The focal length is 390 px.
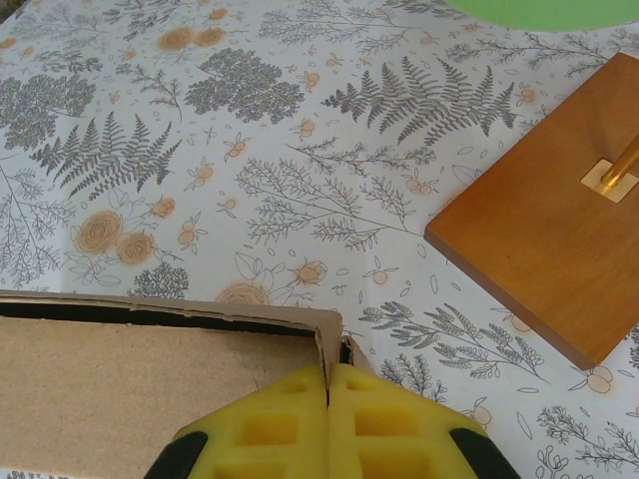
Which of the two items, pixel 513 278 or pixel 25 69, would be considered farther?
pixel 25 69

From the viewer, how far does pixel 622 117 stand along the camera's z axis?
265mm

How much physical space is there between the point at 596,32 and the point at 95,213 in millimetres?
452

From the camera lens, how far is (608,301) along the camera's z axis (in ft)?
0.700

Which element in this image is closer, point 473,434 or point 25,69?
point 473,434

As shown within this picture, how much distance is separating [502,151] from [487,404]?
0.180 meters

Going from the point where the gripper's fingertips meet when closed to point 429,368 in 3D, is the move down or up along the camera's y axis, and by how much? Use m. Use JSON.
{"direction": "down", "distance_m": 0.041}

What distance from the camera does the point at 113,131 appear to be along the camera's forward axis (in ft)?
1.218

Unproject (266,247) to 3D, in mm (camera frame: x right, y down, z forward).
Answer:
(-41, 6, 285)

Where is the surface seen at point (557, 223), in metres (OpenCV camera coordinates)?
(0.145, -0.010, 0.239)

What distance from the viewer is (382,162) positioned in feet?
0.994

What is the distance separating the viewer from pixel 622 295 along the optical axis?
0.214 m

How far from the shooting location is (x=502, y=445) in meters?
0.206

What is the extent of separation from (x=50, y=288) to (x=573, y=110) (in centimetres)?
41.2

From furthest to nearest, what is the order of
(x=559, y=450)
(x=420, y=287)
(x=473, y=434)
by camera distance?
1. (x=420, y=287)
2. (x=559, y=450)
3. (x=473, y=434)

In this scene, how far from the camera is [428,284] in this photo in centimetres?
25.3

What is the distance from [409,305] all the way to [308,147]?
15.5 cm

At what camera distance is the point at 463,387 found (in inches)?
8.73

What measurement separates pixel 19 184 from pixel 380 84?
34.5cm

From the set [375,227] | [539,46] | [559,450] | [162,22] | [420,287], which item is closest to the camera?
[559,450]

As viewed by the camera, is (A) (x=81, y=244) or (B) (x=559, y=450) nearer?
(B) (x=559, y=450)

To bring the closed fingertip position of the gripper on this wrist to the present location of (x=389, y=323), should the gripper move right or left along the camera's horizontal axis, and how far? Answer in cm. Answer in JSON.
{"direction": "right", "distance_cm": 4.1}

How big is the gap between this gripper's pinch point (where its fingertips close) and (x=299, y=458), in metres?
0.036

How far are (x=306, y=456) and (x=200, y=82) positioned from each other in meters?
0.393

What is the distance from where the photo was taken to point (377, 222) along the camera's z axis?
280 mm

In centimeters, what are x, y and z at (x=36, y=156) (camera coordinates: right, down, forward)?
(-27.7, -8.1, 37.4)

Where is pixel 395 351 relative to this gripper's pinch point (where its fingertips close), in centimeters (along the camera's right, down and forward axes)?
(4.4, 3.3, 14.4)
